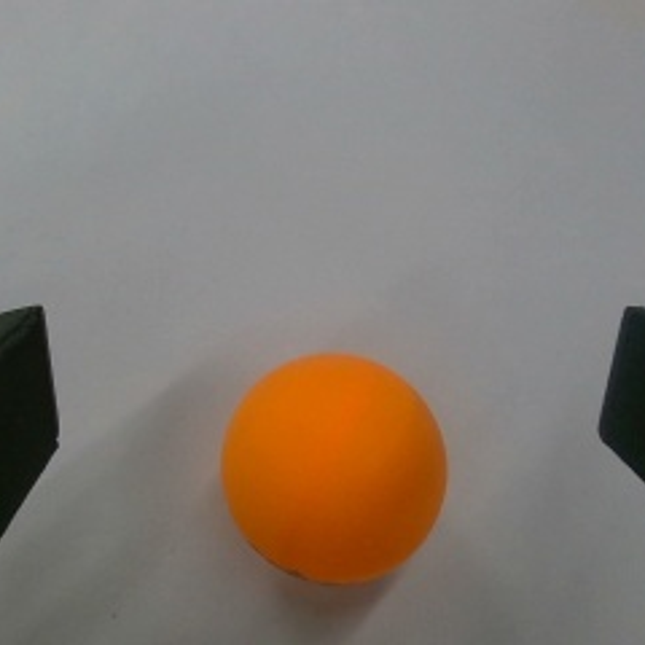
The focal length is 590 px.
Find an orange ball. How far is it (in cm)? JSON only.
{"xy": [334, 468], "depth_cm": 9.0}
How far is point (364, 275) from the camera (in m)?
0.151
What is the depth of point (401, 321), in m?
0.145
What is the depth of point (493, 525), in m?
0.124
